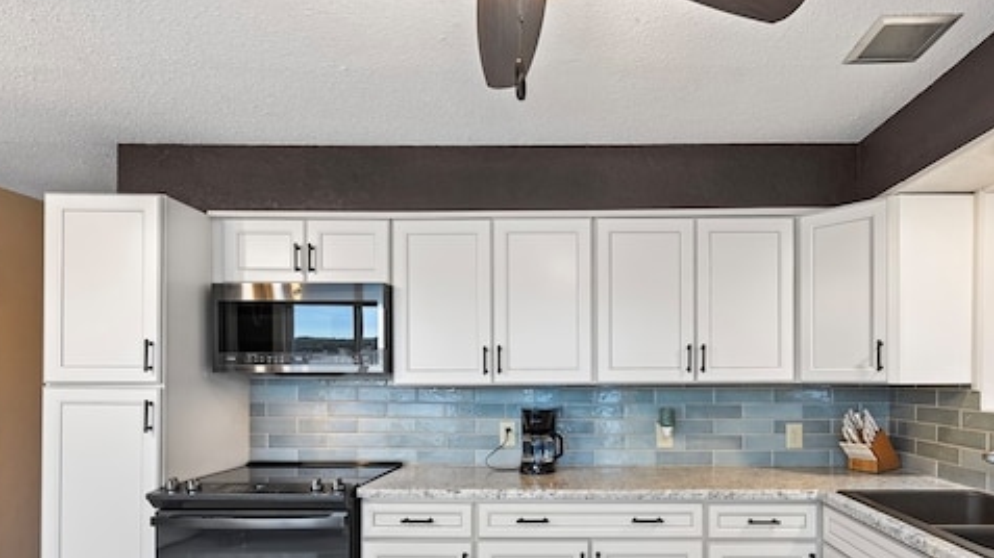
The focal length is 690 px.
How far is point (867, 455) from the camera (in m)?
2.996
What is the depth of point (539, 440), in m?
3.037
